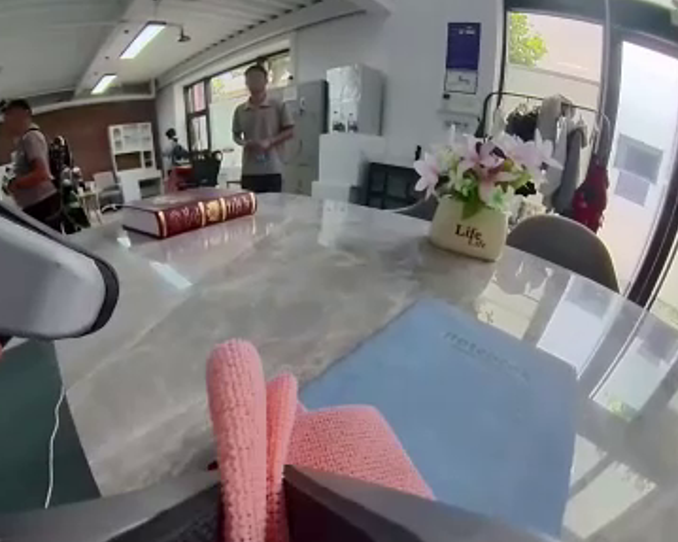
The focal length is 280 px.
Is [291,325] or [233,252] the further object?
[233,252]

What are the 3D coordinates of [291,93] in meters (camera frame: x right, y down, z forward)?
(-0.455, -2.056, 3.100)

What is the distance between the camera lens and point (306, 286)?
0.29 m

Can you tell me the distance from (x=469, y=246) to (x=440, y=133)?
8.892ft

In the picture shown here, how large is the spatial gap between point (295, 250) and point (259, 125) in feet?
7.22

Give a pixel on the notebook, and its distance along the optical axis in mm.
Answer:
[474,395], 166 mm

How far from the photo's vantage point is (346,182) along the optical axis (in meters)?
2.92

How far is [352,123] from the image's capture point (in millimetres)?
2837

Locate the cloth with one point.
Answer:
[246,452]

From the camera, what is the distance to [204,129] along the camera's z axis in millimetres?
4727

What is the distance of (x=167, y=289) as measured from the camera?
0.25 metres

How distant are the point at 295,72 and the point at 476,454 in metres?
4.23

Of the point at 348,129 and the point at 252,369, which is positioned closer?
the point at 252,369

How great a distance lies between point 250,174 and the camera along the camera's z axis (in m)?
2.35

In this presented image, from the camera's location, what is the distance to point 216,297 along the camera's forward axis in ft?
0.82

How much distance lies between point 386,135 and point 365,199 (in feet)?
2.38

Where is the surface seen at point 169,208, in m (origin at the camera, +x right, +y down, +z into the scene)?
(-0.265, -0.110, 0.408)

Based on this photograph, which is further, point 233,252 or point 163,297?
point 233,252

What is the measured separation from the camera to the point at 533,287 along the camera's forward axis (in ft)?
1.24
